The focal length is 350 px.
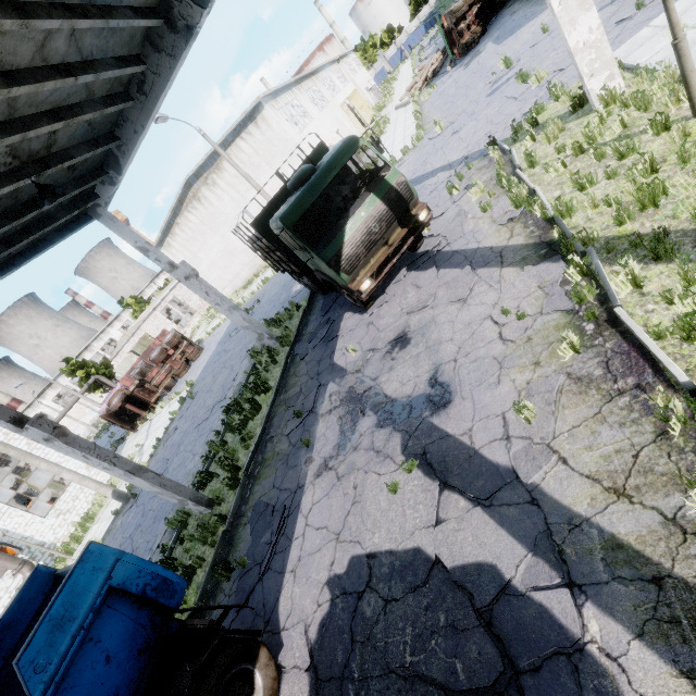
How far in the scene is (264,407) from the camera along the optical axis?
11.7m

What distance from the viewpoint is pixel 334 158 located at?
828 cm

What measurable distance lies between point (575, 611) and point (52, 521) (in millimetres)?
27638

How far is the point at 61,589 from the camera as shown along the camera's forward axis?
3758 mm

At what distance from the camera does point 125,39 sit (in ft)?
25.9

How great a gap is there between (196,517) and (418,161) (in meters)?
17.4

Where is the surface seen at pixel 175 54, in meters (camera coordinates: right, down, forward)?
(-4.21, -7.17, 8.51)

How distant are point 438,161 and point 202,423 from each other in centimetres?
1535

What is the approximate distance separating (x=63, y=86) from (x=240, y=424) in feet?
31.1

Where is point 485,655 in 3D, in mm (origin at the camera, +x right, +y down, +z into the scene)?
(1362, 3042, 3445)

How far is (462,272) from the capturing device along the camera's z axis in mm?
8008

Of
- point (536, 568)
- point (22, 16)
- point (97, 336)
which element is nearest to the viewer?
point (536, 568)

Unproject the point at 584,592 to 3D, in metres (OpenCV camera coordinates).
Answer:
(2.24, 2.31, 3.29)

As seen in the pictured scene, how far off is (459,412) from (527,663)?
10.1 ft

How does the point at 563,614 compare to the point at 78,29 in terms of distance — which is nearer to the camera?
the point at 563,614

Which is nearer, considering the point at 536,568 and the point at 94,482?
the point at 536,568

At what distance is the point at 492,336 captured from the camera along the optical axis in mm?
6191

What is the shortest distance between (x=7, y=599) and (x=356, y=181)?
88.0ft

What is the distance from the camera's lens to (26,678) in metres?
3.33

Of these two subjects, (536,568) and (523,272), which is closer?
(536,568)

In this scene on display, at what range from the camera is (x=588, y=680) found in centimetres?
294

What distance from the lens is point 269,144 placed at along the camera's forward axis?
2477 cm

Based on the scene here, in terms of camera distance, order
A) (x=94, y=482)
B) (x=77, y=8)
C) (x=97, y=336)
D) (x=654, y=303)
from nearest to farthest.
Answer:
(x=654, y=303), (x=77, y=8), (x=94, y=482), (x=97, y=336)
